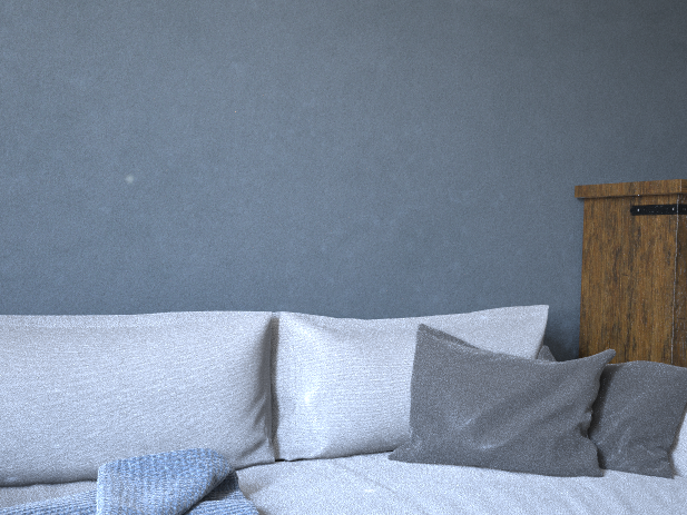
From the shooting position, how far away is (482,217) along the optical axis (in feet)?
10.3

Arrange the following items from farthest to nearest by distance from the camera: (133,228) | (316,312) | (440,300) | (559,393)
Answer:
(440,300) > (316,312) > (133,228) > (559,393)

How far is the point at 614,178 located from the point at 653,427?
1.16 meters

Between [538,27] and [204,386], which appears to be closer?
[204,386]

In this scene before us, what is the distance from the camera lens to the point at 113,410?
2178 millimetres

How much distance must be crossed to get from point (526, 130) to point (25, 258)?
1615 millimetres

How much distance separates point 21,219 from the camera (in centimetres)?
247

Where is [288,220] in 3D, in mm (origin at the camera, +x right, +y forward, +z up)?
(-156, 2812, 104)

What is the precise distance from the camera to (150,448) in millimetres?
2220

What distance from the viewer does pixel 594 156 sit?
3.33 m

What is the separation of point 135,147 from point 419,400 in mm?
992

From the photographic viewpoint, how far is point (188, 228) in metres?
2.67

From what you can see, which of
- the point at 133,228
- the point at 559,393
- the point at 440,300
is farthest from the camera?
the point at 440,300

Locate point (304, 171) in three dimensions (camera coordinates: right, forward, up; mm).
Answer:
(-112, 2833, 244)

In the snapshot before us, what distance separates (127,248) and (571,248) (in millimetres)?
1499

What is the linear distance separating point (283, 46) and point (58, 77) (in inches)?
25.1

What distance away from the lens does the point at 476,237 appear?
123 inches

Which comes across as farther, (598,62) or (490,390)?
(598,62)

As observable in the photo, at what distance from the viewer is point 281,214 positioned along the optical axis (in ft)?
9.19

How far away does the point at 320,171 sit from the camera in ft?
9.37

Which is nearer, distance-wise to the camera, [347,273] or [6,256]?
[6,256]

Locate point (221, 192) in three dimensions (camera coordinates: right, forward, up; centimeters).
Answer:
(-34, 272, 18)

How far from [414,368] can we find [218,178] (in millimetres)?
752
